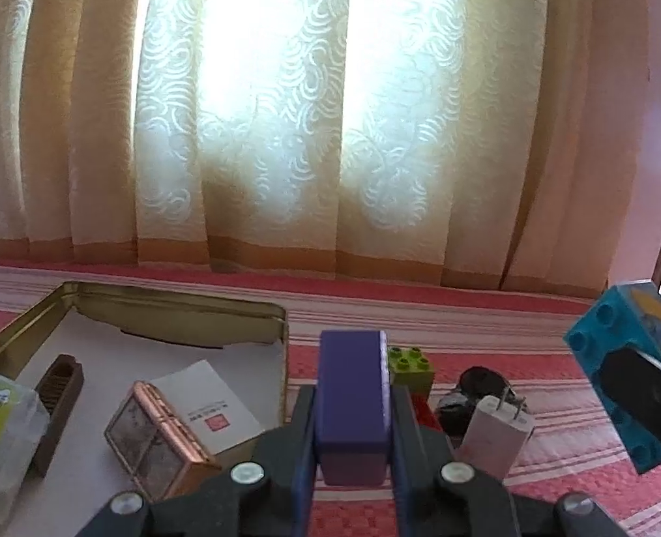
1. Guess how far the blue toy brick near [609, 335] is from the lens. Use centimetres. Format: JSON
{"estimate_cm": 11.0}
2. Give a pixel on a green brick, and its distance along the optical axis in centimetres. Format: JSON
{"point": [411, 366], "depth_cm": 26.7}
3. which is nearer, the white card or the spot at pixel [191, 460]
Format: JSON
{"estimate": "spot at pixel [191, 460]"}
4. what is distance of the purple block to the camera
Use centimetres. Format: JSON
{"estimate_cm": 9.7}
